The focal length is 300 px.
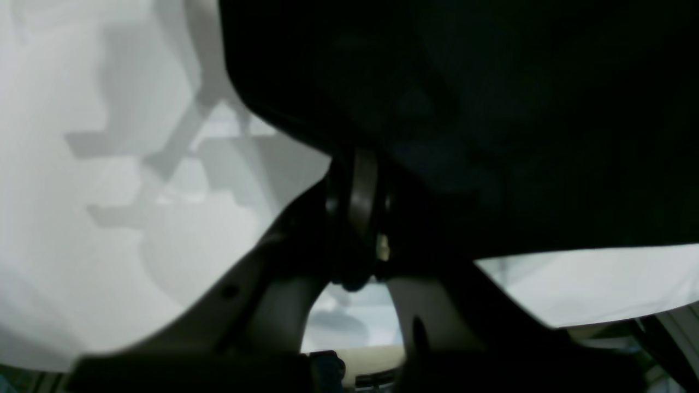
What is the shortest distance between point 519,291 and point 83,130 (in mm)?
261

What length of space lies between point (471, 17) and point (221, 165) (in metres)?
0.12

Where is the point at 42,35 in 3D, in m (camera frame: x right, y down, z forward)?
(-0.111, -0.058, 0.102)

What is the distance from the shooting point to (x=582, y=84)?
0.13 m

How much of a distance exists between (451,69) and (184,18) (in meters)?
0.10

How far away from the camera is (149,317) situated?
0.622 feet

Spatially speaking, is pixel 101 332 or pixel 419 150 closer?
pixel 419 150

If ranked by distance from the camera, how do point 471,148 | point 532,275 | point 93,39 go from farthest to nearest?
point 532,275 > point 471,148 > point 93,39

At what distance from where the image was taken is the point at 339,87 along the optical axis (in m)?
0.12

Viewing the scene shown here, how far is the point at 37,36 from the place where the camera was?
0.10 m

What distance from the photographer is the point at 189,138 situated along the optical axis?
4.95 inches

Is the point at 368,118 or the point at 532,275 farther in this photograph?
the point at 532,275

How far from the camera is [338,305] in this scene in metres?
0.20

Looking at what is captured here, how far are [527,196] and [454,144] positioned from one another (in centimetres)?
5.8

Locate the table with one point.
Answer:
[82, 164]

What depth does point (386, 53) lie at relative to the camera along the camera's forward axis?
11.6 cm

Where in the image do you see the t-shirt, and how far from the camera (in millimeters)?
[491,108], 134 millimeters

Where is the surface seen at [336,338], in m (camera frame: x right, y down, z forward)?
(-0.014, 0.104, 0.223)

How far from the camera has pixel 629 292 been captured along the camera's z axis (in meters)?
0.21
